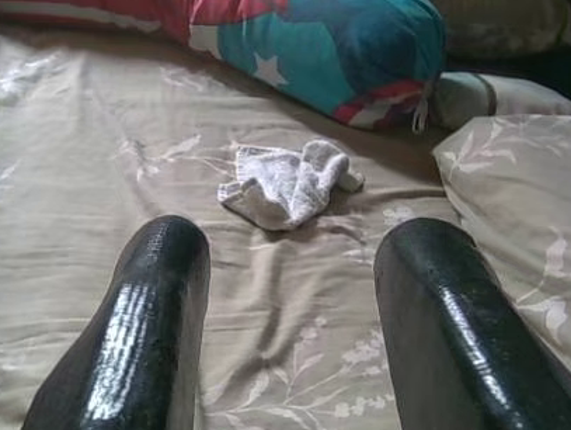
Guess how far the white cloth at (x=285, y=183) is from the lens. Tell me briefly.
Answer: The white cloth at (x=285, y=183) sits 0.708 meters from the camera.
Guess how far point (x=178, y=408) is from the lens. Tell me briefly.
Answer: Point (x=178, y=408) sits 0.066 meters from the camera.
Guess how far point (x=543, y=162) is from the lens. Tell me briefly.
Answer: Point (x=543, y=162) sits 0.661 meters from the camera.
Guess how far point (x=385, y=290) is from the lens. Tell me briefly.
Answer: Point (x=385, y=290) sits 0.103 meters from the camera.
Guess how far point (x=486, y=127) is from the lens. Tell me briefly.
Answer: Point (x=486, y=127) sits 0.734 meters from the camera.
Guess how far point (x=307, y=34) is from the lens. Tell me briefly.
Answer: Point (x=307, y=34) sits 0.788 meters from the camera.
